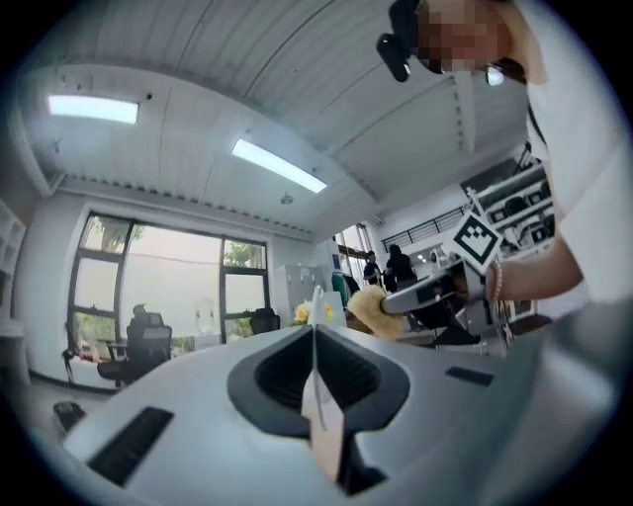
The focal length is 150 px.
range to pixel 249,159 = 4ft
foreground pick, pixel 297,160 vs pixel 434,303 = Pixel 434,303
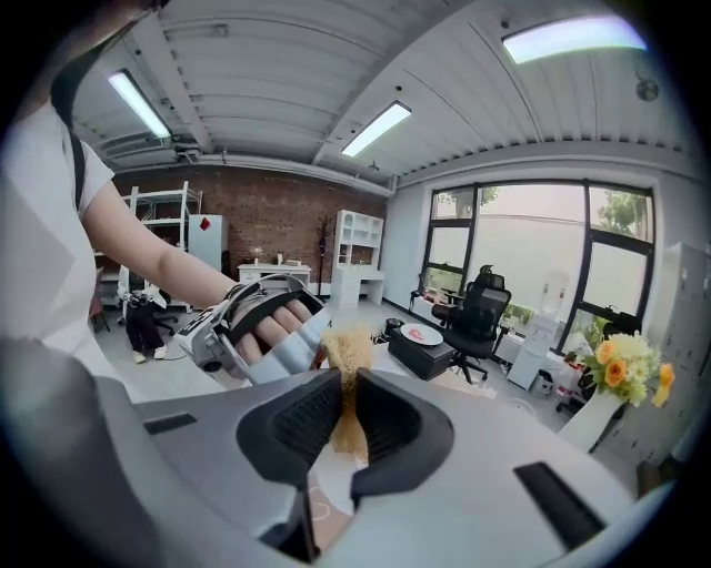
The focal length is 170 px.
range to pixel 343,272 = 10ft
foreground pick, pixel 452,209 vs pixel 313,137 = Pixel 313,137
